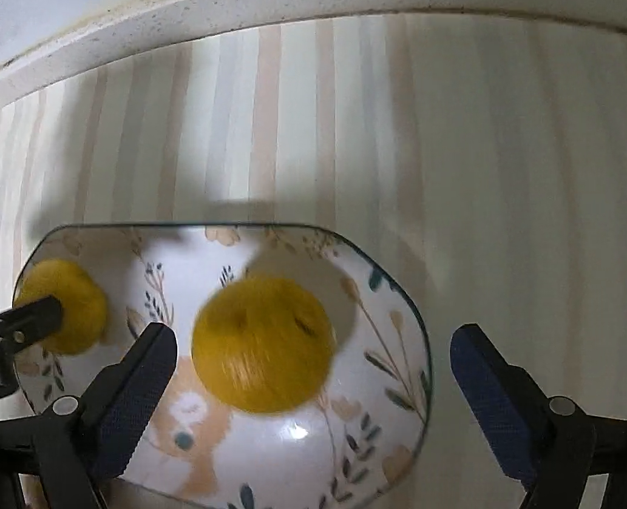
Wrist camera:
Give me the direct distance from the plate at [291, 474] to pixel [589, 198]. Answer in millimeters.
The distance is about 227 millimeters.

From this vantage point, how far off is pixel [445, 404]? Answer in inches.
Roughly 7.1 inches from the viewpoint.

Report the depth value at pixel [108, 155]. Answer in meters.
Looks like 0.231 meters.

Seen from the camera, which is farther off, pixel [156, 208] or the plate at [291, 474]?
pixel [156, 208]

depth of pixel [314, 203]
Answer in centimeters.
About 20.1 centimeters.

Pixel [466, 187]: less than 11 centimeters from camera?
no

